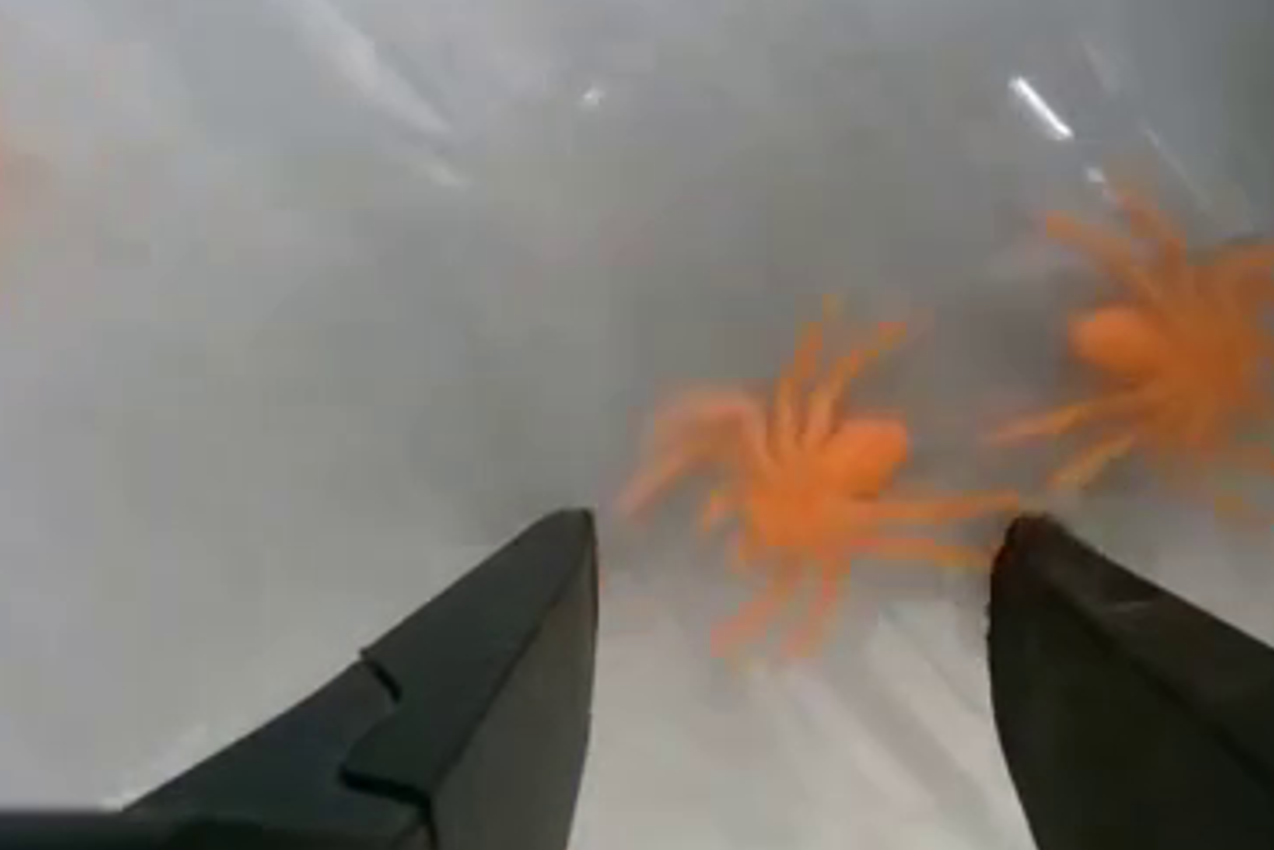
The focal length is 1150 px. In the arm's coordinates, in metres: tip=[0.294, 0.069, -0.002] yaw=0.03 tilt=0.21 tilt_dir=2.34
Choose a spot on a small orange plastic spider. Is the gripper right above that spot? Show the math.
Small orange plastic spider: pixel (806, 494)
Where the gripper would land: (816, 567)
Offset right in the picture ≈ -0.001 m
Offset up in the picture ≈ 0.008 m
Picture right, in the arm's axes = (cos(yaw), sin(yaw)) = (cos(0.03), sin(0.03)) = (1.000, 0.030)
Picture up, in the arm's axes = (-sin(yaw), cos(yaw)) = (-0.030, 1.000)
Move = offset right × picture right + offset up × picture up = -0.001 × (1.000, 0.030) + 0.008 × (-0.030, 1.000) = (-0.001, 0.008) m
Target = tip + move = (0.294, 0.069) + (-0.001, 0.008) = (0.293, 0.077) m
Distance to move = √((-0.001)² + 0.008²) = 0.008 m
Lined up (within 0.02 m)? 0.008 < 0.02, so yes
